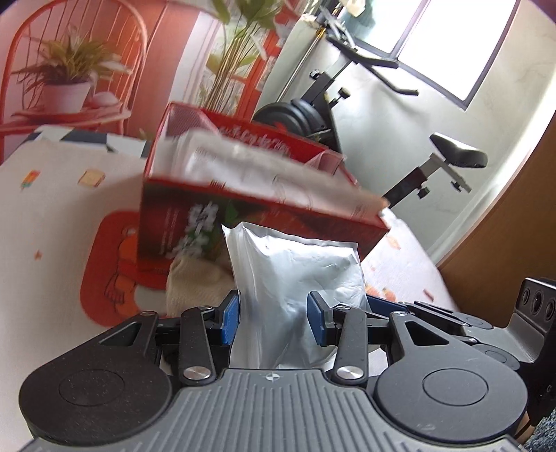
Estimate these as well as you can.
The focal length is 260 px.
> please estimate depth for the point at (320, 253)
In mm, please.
185 mm
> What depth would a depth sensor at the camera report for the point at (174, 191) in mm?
213 mm
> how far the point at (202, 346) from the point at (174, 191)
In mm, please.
170 mm
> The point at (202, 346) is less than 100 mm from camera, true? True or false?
True
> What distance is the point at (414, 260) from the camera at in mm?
581 mm
